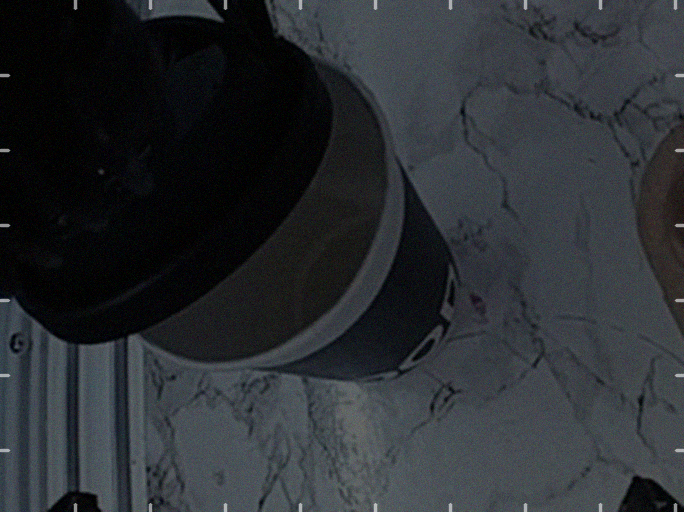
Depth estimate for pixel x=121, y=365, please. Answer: 0.331 meters.
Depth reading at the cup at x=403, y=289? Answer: 0.210 meters.
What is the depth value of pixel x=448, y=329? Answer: 0.272 meters.
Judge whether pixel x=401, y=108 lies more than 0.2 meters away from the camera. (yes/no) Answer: Yes.
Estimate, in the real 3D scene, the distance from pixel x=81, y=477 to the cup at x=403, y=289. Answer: 0.196 meters.
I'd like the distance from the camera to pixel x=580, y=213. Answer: 0.267 meters.
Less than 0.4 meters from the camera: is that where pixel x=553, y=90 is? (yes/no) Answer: Yes.
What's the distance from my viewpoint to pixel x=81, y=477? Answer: 0.323 meters.
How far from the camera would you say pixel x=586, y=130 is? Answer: 0.275 meters.
